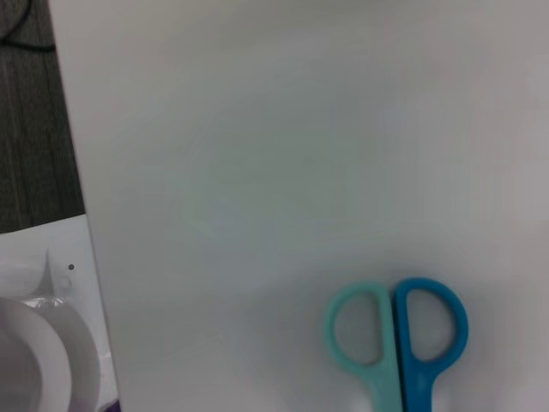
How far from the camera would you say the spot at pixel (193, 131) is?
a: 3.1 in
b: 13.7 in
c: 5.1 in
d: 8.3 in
d

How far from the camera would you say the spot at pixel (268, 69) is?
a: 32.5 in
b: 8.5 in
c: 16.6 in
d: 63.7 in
b

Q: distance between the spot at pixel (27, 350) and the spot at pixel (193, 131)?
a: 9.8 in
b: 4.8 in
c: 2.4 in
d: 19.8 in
d

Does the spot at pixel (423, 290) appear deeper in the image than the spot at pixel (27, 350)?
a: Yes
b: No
b

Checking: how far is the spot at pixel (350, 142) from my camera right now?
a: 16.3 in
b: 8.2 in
b

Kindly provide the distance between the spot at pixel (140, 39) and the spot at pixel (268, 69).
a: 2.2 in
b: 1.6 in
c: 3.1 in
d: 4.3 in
a

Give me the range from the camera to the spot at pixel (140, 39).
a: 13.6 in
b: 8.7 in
b

